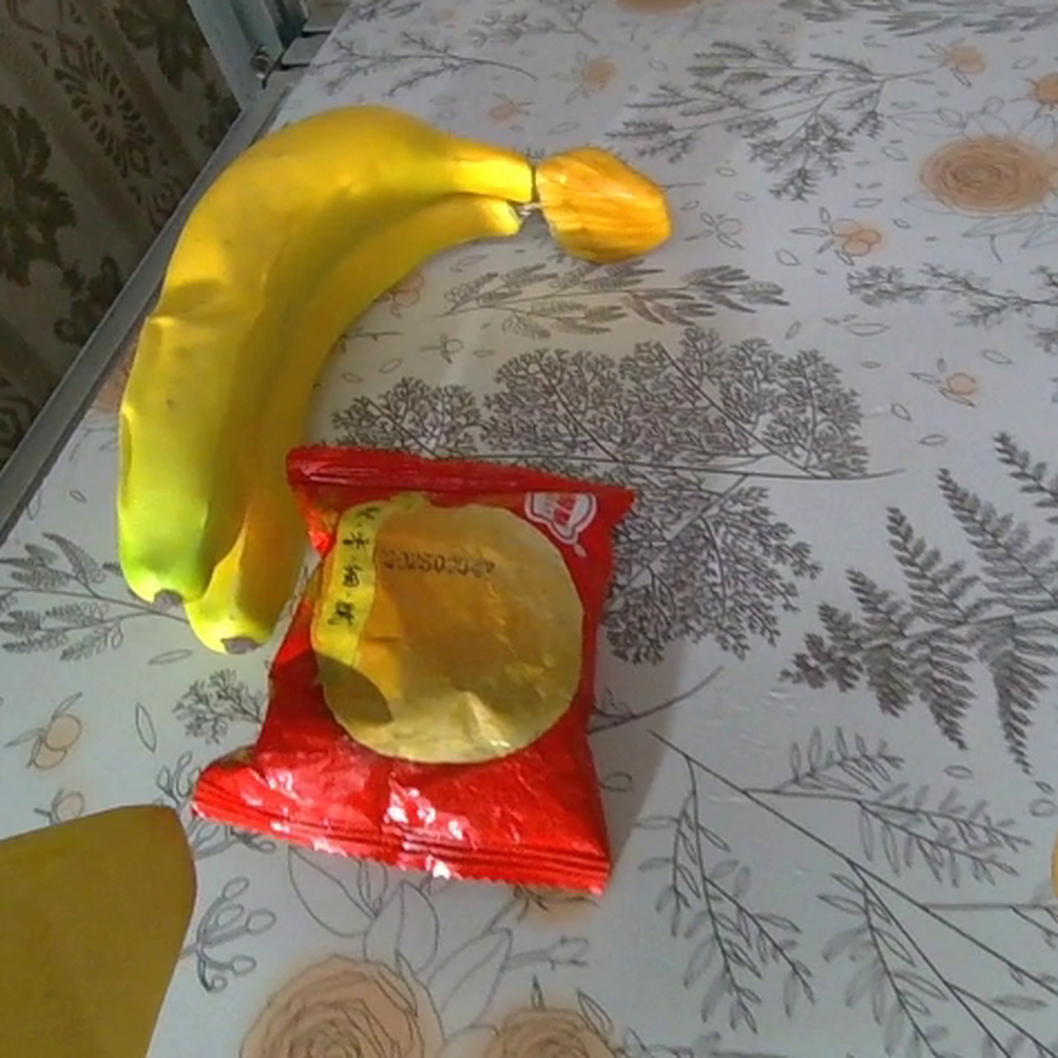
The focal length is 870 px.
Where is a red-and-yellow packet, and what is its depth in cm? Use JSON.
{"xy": [438, 657], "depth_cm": 17.6}
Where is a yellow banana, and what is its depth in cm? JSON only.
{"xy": [282, 320], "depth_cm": 22.2}
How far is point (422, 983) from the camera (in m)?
0.172
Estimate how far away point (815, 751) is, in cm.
18.7
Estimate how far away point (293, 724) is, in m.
0.171
